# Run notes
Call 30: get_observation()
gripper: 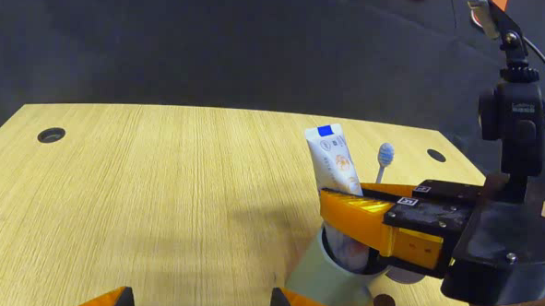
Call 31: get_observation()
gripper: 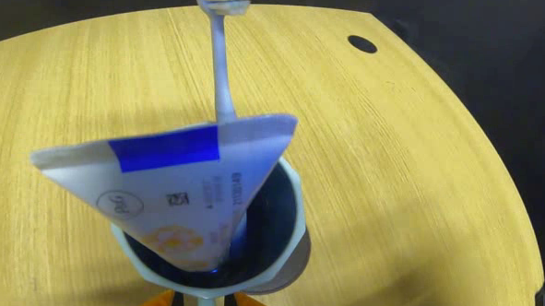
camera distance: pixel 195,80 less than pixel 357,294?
no
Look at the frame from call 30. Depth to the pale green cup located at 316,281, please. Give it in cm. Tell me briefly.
Maybe 24.1 cm.
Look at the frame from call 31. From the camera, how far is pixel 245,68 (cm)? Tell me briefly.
Looks like 38.6 cm.
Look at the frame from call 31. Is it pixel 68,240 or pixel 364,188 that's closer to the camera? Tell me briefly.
Going with pixel 68,240.
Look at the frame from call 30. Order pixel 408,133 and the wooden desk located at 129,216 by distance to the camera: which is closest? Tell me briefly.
The wooden desk located at 129,216, I think.
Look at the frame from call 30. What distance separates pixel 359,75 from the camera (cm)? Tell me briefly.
Estimated at 60.3 cm.
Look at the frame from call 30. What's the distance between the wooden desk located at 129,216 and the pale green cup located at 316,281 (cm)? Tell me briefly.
roughly 24.1 cm
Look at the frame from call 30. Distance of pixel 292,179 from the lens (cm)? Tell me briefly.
Roughly 46.2 cm from the viewpoint.
